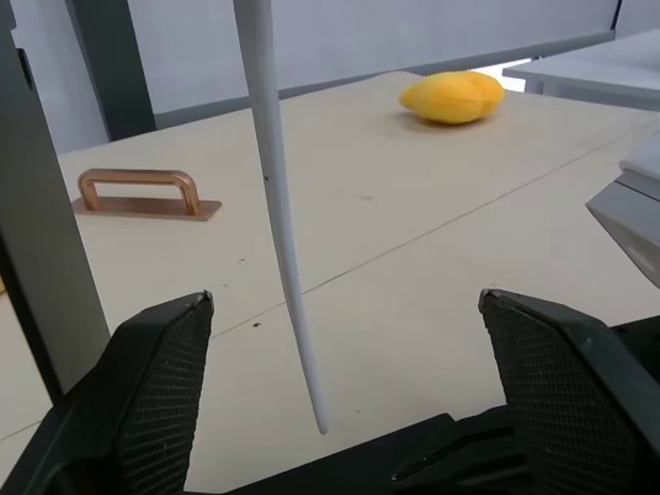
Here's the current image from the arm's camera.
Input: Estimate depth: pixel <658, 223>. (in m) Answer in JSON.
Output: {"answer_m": 0.110}
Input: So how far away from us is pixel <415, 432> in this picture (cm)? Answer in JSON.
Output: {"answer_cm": 18.7}
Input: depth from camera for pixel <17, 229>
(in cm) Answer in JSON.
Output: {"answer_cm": 6.4}
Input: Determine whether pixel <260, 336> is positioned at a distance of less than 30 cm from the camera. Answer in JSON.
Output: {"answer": true}
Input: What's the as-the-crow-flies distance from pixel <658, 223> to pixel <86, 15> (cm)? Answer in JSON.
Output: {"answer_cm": 76.7}
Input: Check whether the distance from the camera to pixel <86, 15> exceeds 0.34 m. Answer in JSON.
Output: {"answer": true}
